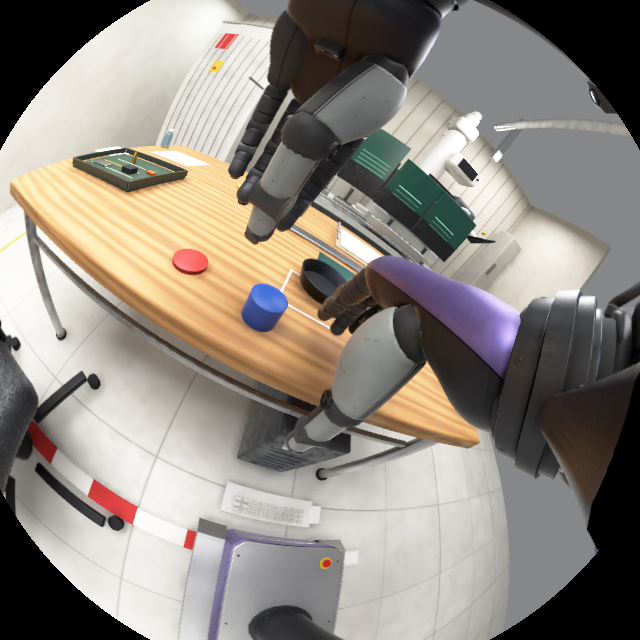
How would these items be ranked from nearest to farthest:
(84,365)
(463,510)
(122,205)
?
(122,205) < (84,365) < (463,510)

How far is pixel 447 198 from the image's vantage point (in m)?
1.636

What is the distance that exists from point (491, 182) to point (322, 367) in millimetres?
3843

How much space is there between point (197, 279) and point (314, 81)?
315 millimetres

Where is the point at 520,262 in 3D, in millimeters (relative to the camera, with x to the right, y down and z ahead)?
(3007, -862, 2211)

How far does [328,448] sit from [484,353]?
554mm

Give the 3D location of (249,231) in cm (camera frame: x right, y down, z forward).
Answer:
(-6.4, -8.0, 17.9)

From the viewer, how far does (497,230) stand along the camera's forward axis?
8.414ft

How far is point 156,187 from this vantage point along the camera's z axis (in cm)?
41.0

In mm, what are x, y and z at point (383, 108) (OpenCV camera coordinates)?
(41, -138, 90)

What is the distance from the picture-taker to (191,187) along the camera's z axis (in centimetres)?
51.2

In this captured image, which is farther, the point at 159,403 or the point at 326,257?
the point at 159,403

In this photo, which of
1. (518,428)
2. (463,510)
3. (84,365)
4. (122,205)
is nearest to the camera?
(518,428)

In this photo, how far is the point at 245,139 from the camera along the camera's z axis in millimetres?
180

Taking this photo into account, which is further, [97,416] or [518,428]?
[97,416]

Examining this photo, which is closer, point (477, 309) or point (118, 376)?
point (477, 309)

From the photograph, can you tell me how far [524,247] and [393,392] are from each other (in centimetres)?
390.2

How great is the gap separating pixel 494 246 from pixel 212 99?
410.5 centimetres

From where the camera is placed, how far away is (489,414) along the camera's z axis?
0.072m

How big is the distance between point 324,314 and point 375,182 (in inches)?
78.63

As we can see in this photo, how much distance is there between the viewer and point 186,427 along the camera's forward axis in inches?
28.32

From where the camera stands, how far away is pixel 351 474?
972 millimetres

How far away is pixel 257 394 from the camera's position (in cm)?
43.4
